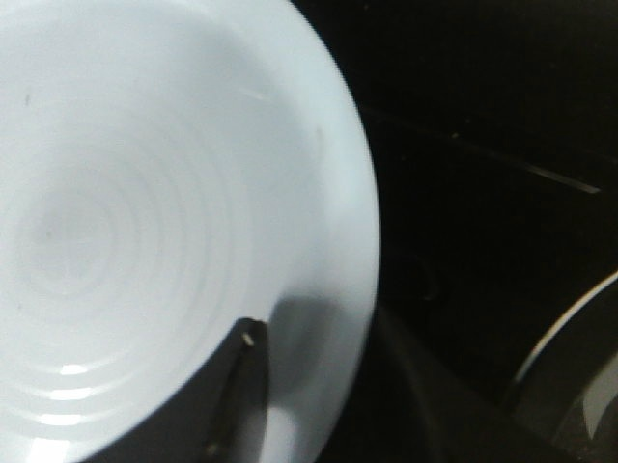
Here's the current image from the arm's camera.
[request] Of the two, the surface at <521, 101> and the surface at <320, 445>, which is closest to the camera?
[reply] The surface at <320, 445>
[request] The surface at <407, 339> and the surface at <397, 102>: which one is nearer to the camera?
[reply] The surface at <407, 339>
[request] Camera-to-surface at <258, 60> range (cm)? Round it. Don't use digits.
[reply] Thirteen centimetres
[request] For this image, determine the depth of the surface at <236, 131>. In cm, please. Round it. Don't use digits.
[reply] Fourteen centimetres
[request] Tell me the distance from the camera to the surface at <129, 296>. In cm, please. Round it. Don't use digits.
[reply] Fourteen centimetres
